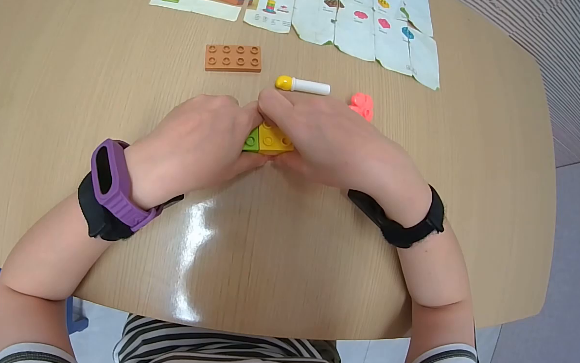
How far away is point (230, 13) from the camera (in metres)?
0.326

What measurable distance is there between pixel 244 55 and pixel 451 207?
0.332 meters

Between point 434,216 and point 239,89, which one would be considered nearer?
point 434,216

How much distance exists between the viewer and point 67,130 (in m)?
0.264

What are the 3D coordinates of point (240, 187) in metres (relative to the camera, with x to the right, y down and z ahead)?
(-0.052, 0.007, 0.308)

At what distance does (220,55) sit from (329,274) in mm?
271

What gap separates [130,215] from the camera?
0.175m

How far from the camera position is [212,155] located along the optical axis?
206 millimetres

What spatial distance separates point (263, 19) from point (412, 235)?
11.67 inches

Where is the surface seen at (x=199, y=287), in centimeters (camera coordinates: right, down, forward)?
(-9.0, 11.0, 28.5)

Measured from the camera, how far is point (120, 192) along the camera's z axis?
16.6 centimetres

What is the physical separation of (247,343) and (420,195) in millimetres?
283

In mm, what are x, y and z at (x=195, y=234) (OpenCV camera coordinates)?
(-95, 53, 288)

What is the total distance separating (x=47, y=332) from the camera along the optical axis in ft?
0.546

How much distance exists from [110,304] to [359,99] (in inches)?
14.00

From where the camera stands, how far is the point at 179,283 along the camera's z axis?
280 millimetres

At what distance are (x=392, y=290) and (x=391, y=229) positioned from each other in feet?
0.427

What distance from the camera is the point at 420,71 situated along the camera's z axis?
387 mm

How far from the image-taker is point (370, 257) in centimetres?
33.5

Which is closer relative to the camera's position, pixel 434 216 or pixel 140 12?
pixel 434 216
